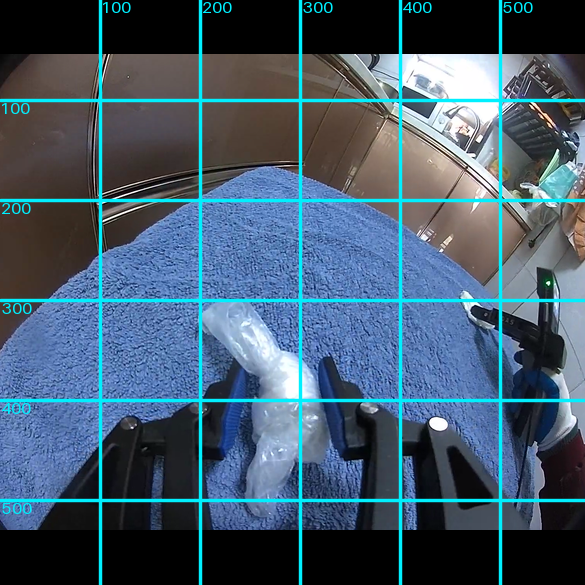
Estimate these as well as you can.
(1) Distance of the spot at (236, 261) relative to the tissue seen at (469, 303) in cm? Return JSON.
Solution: {"value_cm": 33.9}
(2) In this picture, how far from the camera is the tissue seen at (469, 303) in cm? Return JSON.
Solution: {"value_cm": 29.1}
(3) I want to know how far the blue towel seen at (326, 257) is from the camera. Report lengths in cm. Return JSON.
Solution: {"value_cm": 22.7}
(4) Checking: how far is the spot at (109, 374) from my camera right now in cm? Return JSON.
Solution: {"value_cm": 8.6}
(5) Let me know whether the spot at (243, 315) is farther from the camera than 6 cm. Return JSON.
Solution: {"value": true}
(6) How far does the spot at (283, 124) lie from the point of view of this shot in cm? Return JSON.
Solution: {"value_cm": 43.0}
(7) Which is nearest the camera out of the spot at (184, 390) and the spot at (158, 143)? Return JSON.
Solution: {"value": "spot at (184, 390)"}
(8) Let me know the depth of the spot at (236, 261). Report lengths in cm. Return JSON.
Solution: {"value_cm": 17.7}
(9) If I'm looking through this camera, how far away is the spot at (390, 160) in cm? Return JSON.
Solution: {"value_cm": 95.6}
